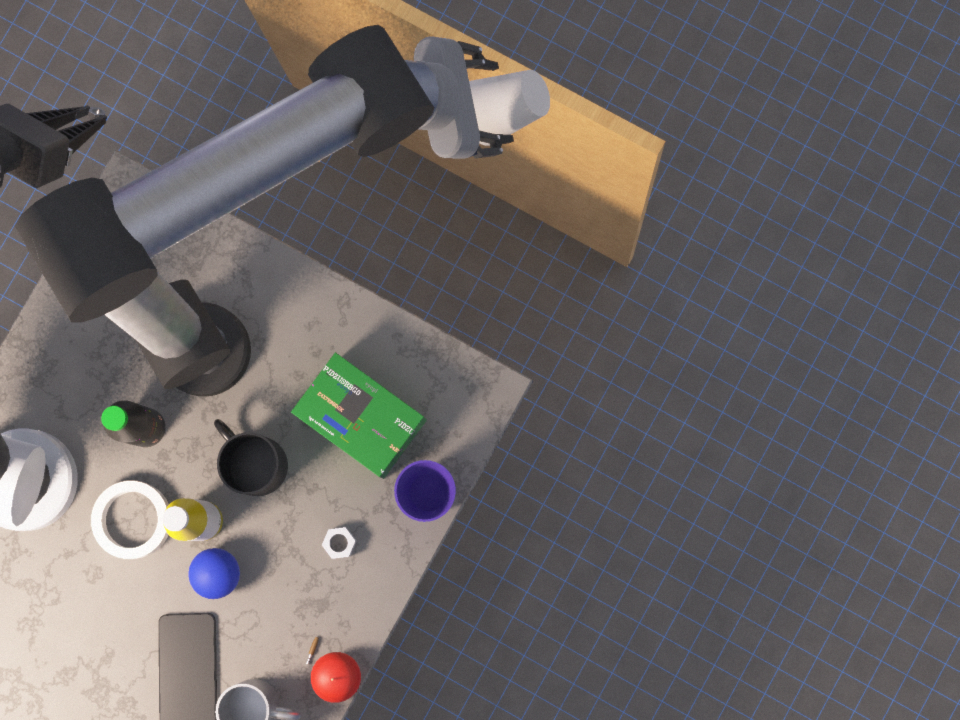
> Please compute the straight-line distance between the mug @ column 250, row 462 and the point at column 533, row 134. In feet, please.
~2.0 ft
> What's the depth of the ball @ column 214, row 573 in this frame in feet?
~7.2 ft
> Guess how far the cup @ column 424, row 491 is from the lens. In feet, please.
~7.4 ft
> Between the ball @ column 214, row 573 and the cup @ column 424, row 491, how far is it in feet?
~1.0 ft
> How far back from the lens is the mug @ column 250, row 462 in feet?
~7.4 ft
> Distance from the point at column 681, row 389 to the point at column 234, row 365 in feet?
~3.1 ft
